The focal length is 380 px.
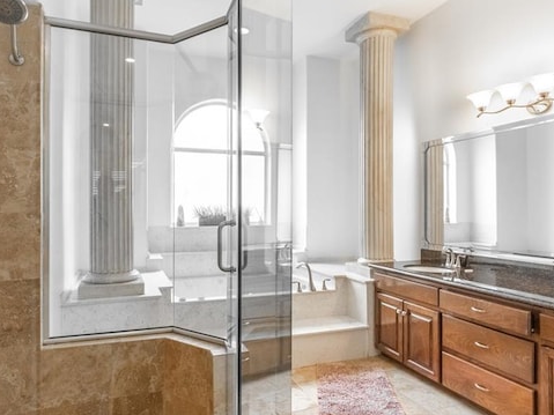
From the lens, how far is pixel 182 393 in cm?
169

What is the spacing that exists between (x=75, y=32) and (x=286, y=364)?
76.7 inches

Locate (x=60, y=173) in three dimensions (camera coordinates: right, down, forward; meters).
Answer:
(-1.04, -0.16, 1.83)

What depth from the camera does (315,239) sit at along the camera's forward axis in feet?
14.8

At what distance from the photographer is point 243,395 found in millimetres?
1413

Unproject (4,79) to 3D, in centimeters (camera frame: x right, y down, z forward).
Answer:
(-115, -54, 160)

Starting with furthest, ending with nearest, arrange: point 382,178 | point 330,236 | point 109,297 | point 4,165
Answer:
point 330,236, point 382,178, point 109,297, point 4,165

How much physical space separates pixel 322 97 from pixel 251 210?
10.9 feet

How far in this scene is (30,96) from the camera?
1.63 metres

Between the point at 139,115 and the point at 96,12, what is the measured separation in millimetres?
787

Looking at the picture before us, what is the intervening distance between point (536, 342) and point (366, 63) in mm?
2610

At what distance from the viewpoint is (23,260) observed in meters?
1.60

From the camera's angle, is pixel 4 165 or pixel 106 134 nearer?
pixel 4 165

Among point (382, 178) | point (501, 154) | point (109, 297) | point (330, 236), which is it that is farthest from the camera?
point (330, 236)

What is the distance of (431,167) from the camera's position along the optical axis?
134 inches

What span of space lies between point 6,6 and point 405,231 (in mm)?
3351

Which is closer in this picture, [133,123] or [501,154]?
[133,123]

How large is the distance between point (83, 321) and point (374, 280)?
221 cm

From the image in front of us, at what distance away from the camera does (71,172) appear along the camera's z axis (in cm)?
189

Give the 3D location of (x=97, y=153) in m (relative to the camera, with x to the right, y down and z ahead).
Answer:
(-0.95, -0.29, 2.01)

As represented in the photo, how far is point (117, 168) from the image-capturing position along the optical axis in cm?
205

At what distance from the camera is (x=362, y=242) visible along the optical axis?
349 centimetres

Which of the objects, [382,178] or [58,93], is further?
[382,178]
